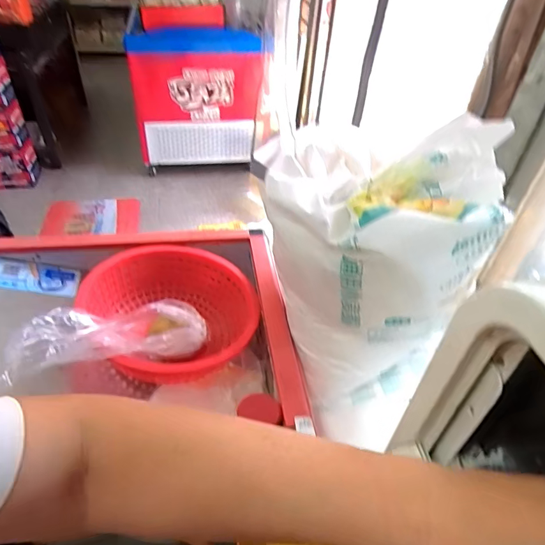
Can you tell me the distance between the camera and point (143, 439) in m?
0.234

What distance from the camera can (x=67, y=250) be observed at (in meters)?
0.878

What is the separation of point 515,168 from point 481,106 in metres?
0.142

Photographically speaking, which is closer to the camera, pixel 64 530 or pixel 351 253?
pixel 64 530

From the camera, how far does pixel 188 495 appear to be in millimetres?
219

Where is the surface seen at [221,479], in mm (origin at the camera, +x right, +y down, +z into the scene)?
(-27, 107, 212)

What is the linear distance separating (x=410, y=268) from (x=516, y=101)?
0.455 meters

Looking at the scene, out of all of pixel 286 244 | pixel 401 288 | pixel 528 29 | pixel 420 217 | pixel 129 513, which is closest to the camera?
pixel 129 513

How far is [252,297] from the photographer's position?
2.838 ft

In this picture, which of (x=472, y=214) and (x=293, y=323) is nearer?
(x=472, y=214)

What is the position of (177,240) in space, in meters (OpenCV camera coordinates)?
(-0.212, -0.071, 0.915)

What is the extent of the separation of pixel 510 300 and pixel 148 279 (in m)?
0.808

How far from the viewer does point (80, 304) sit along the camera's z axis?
775mm

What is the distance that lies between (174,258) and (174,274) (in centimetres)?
3.7

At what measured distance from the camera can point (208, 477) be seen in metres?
0.215

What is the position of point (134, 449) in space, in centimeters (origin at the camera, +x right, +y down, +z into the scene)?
(-7.9, 10.1, 23.4)

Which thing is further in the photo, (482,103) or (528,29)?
(482,103)

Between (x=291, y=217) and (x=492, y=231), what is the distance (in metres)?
0.244

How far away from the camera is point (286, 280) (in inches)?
25.95

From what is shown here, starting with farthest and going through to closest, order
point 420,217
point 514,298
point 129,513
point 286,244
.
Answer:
point 286,244, point 420,217, point 129,513, point 514,298

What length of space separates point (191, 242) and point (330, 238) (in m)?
0.481

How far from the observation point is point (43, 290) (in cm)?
84.7

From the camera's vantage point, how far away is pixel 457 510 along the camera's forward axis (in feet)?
0.599
